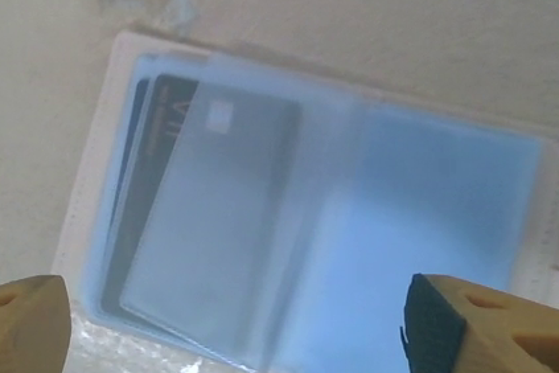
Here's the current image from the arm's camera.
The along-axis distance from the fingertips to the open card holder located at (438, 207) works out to 7 cm.
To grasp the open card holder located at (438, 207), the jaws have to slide right.
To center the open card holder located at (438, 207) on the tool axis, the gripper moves 6 cm right and 3 cm down.
